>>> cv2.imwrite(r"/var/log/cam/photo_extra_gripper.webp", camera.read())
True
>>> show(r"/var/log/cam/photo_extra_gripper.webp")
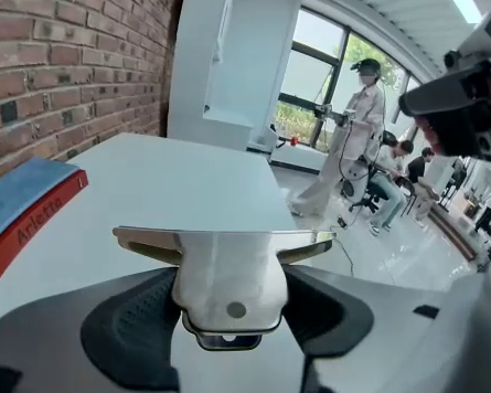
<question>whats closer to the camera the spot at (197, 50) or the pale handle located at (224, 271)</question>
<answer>the pale handle located at (224, 271)</answer>
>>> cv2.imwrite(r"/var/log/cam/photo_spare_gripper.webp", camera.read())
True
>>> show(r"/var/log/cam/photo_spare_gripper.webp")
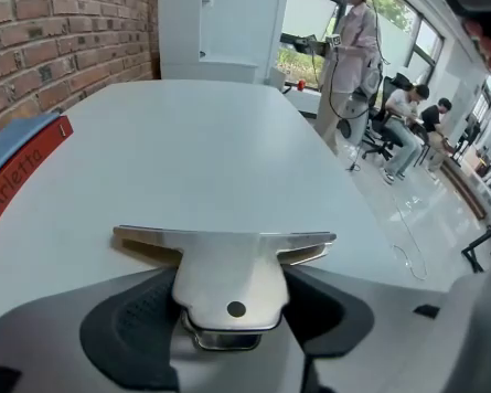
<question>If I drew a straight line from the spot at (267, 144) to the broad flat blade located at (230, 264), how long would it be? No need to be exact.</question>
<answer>20 cm</answer>
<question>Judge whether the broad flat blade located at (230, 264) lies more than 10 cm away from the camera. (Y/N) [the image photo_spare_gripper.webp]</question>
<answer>N</answer>
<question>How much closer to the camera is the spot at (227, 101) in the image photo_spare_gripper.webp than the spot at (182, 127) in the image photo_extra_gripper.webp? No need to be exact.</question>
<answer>67 cm</answer>
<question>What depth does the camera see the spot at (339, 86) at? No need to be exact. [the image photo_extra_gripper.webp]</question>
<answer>235 cm</answer>
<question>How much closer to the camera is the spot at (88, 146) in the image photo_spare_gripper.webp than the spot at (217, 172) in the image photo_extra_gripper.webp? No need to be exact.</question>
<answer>27 cm</answer>
